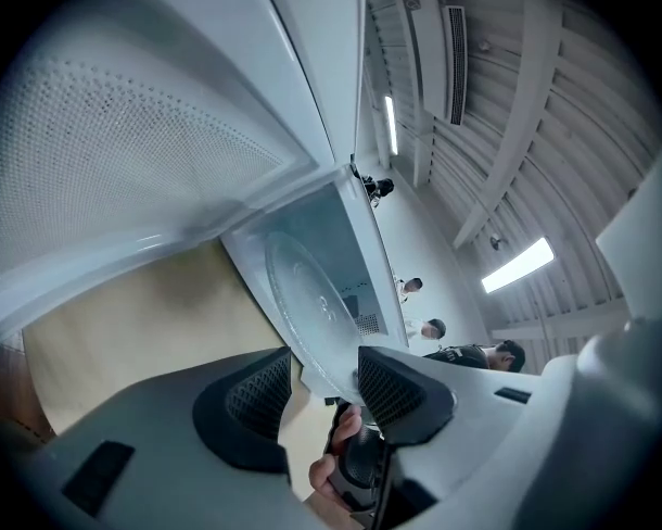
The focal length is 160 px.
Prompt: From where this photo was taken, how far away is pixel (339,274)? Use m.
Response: 0.539

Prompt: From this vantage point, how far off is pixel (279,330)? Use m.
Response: 0.308

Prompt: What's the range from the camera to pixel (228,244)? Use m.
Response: 0.247

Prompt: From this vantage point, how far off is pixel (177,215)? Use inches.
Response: 4.3

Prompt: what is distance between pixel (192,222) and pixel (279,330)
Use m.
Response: 0.251

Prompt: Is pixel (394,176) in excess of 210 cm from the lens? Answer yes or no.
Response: yes

